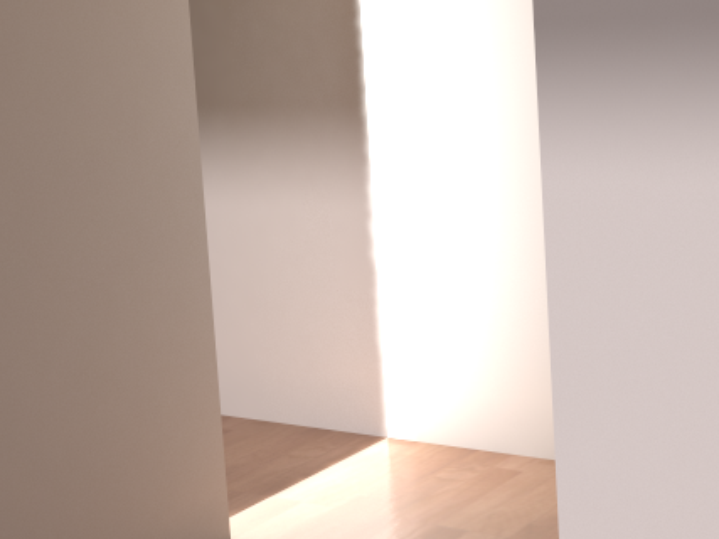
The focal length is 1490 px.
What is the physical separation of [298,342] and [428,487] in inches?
42.8

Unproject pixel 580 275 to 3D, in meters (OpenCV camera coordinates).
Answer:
(0.33, 0.01, 2.26)

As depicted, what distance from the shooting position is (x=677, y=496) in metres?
2.24

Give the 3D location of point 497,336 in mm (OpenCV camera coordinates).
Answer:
(534, 255, 5814)

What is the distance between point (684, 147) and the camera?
2.13 m

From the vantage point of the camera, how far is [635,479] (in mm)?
2275

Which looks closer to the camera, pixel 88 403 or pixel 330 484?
pixel 88 403

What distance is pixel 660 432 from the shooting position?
224 centimetres

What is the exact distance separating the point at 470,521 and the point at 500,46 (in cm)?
175

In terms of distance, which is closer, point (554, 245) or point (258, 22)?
point (554, 245)

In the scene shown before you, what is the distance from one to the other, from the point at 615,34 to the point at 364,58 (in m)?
3.81

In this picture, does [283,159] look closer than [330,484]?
No

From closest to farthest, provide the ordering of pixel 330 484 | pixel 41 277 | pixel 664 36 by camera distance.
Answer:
pixel 664 36 < pixel 41 277 < pixel 330 484

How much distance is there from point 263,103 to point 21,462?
237cm

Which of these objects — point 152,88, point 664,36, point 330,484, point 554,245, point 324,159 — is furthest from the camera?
point 324,159

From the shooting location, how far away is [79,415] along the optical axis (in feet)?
14.8

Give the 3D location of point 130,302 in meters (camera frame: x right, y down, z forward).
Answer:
(-0.72, 0.10, 4.66)

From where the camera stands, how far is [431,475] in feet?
18.6

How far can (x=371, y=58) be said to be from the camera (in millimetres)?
5901

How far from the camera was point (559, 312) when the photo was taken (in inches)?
90.3

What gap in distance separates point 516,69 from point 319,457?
1.72 meters

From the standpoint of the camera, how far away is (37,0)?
4.27 meters

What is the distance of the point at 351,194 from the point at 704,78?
402cm
